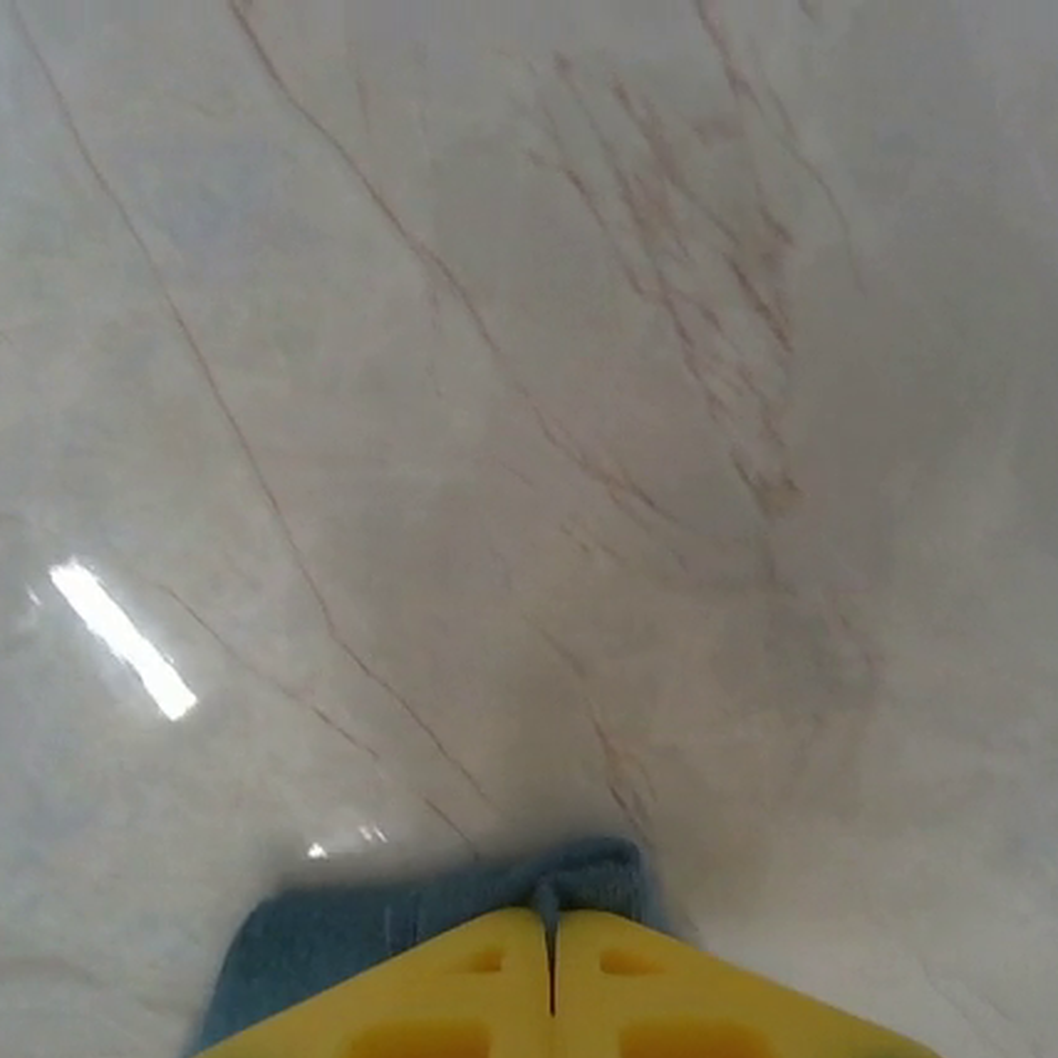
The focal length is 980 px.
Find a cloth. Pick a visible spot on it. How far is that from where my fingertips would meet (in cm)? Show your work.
Where the fingertips would meet: at (554, 966), depth ≈ 9.3 cm
Cloth: at (303, 940), depth ≈ 9.9 cm
Forward = object depth − fingertip depth = 9.9 − 9.3 = 0.6 cm
Right of the fingertips ≈ -2.5 cm
Down from the fingertips ≈ 0.0 cm
Total distance = √(forward² + right² + down²) = √(0.6² + (-2.5)² + 0.0²) = 2.6 cm
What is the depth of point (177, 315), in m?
0.080
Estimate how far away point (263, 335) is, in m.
0.080
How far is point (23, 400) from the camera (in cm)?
8.3
